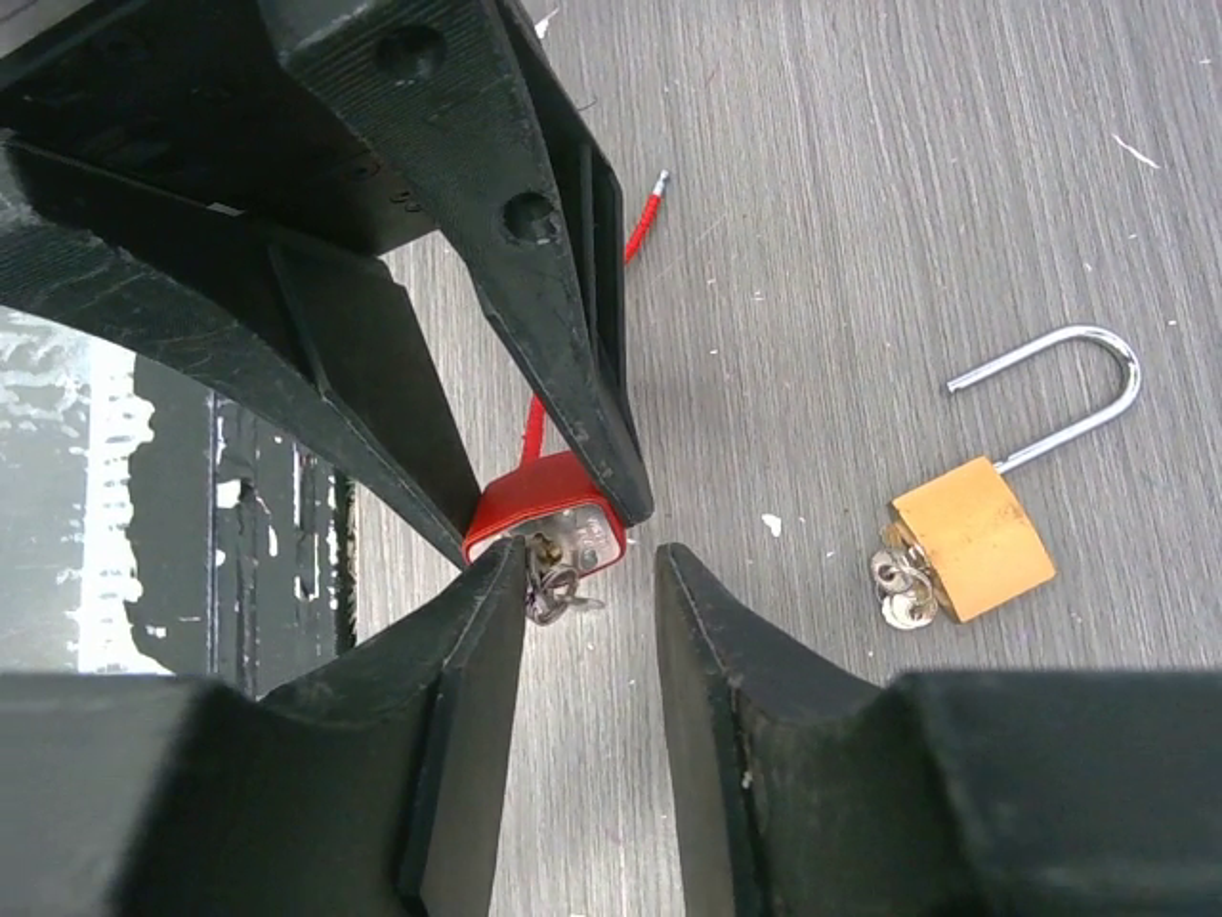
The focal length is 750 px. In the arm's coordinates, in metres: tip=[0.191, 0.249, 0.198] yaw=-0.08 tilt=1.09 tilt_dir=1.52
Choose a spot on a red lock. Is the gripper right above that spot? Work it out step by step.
Red lock: at (548, 497)
Spot straight below the gripper: (592, 560)
Error right in the picture ≈ -0.010 m
Error up in the picture ≈ 0.013 m
Picture right, in the arm's axes = (cos(yaw), sin(yaw)) = (cos(-0.08), sin(-0.08)) = (0.997, -0.080)
Picture up, in the arm's axes = (-sin(yaw), cos(yaw)) = (0.080, 0.997)
Move = error right · picture right + error up · picture up = -0.010 · (0.997, -0.080) + 0.013 · (0.080, 0.997) = (-0.009, 0.014) m
New position = tip + move = (0.191, 0.249) + (-0.009, 0.014) = (0.182, 0.263) m
Length of the move = √((-0.009)² + 0.014²) = 0.017 m
Lined up (within 0.02 m)? 0.017 < 0.02, so yes
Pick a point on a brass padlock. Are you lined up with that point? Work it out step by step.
Brass padlock: at (965, 553)
Spot straight below the gripper: (592, 560)
Error right in the picture ≈ 0.139 m
Error up in the picture ≈ 0.016 m
Picture right, in the arm's axes = (cos(yaw), sin(yaw)) = (cos(-0.08), sin(-0.08)) = (0.997, -0.080)
Picture up, in the arm's axes = (-sin(yaw), cos(yaw)) = (0.080, 0.997)
Move = error right · picture right + error up · picture up = 0.139 · (0.997, -0.080) + 0.016 · (0.080, 0.997) = (0.140, 0.005) m
New position = tip + move = (0.191, 0.249) + (0.140, 0.005) = (0.331, 0.254) m
Length of the move = √(0.140² + 0.005²) = 0.140 m
Lined up (within 0.02 m)? 0.140 ≥ 0.02, so no
